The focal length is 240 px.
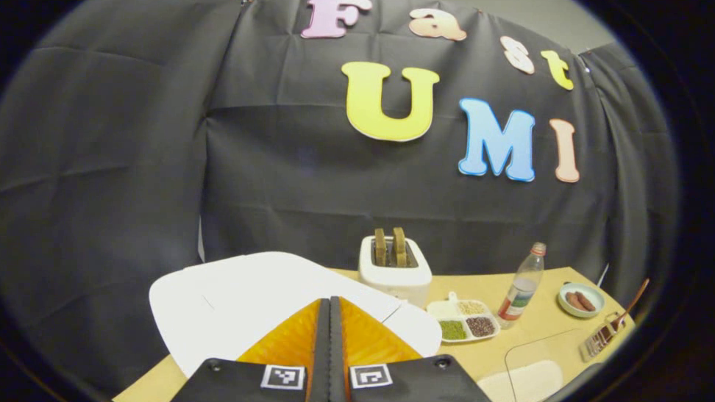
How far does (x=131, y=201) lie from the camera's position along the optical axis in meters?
0.478

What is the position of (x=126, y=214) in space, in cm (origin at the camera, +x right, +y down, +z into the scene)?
(-70.6, 5.5, 46.0)

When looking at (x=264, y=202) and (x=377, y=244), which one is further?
(x=264, y=202)

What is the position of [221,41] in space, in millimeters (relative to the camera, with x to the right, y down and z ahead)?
(-563, -805, 668)

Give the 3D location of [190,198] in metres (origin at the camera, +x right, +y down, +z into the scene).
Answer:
(-0.628, -0.011, 0.730)

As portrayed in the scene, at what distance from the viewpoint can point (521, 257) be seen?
2.631ft

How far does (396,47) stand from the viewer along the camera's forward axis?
716 millimetres

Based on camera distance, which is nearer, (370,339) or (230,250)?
(370,339)

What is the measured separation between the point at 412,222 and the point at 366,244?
0.332 metres

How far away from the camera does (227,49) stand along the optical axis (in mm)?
721

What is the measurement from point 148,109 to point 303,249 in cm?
79.3

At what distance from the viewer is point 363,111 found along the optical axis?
743 mm

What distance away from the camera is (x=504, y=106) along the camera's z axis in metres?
0.718

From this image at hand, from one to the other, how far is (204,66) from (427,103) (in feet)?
2.876

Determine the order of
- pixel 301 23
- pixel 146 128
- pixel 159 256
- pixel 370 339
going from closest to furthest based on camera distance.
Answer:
pixel 370 339
pixel 146 128
pixel 159 256
pixel 301 23

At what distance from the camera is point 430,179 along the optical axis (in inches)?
30.54

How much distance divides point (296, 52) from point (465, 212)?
0.938m

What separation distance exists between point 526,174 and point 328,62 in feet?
2.933

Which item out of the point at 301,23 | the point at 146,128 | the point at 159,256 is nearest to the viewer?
the point at 146,128

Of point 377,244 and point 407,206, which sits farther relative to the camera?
point 407,206

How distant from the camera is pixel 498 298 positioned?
539 mm

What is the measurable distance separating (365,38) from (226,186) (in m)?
0.860

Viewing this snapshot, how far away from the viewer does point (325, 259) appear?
0.825 metres
